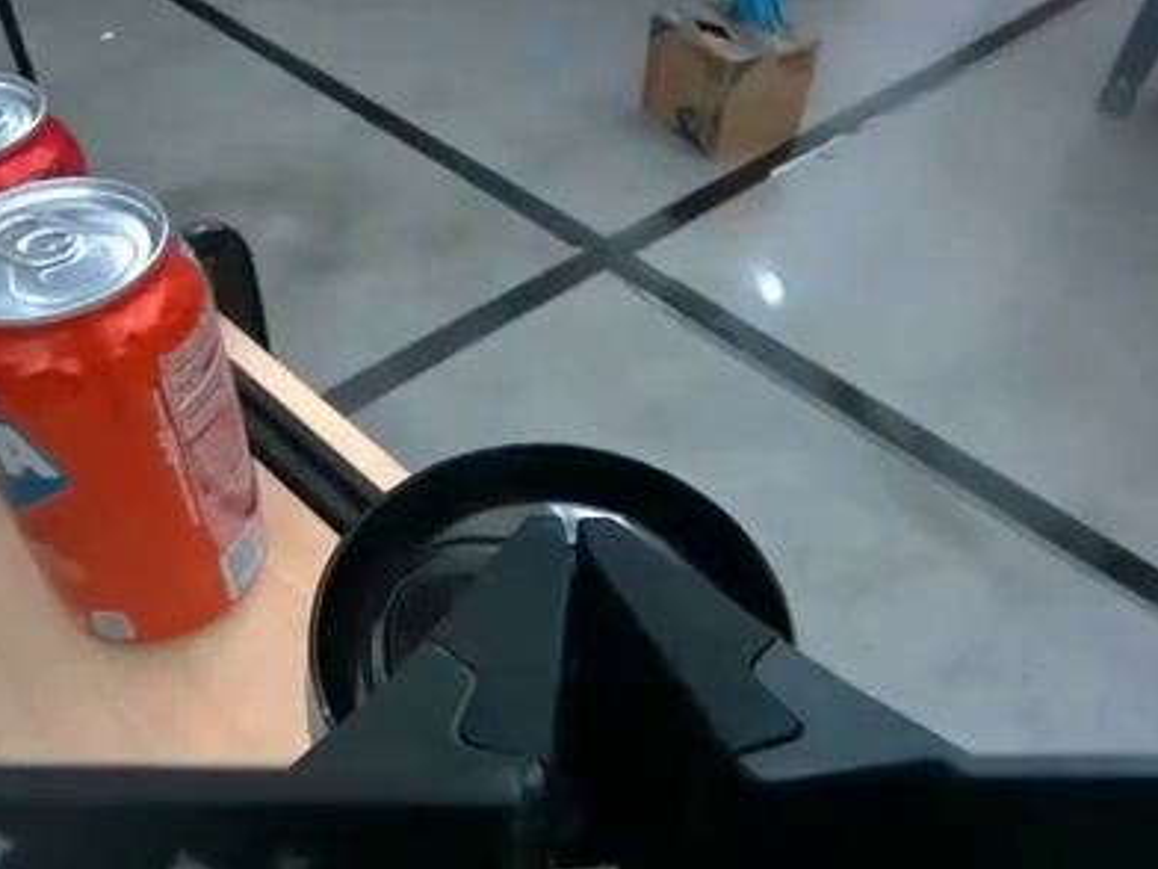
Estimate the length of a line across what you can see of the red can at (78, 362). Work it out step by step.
Real size ~ 12.5 cm
Opposite edges: (26, 188), (160, 636)
Apparent size = sqrt((160 - 26)**2 + (636 - 188)**2) = 468 px
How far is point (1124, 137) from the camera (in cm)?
225.3
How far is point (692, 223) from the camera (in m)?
1.988
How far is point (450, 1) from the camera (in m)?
2.783
